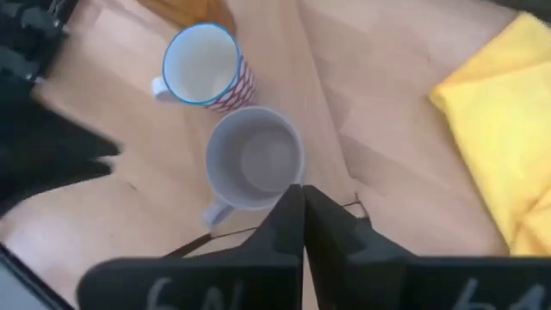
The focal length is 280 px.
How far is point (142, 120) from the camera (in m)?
0.463
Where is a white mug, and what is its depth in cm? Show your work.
Position in the image: (207, 78)
Opposite edges: (199, 105), (215, 23)
Size in pixels = √((215 - 199)² + (105 - 23)²) = 84 px
Real size ≈ 8.2 cm
Depth = focal length × real size / size in pixels = 280 × 8.2 / 84 = 27.3 cm
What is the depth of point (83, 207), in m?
0.475
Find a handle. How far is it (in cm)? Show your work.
Position in the image: (159, 89)
Opposite edges: (154, 79), (166, 101)
Size in pixels = √((166 - 154)² + (101 - 79)²) = 25 px
Real size ≈ 2.6 cm
Depth = focal length × real size / size in pixels = 280 × 2.6 / 25 = 29.1 cm
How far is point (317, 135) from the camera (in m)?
0.360
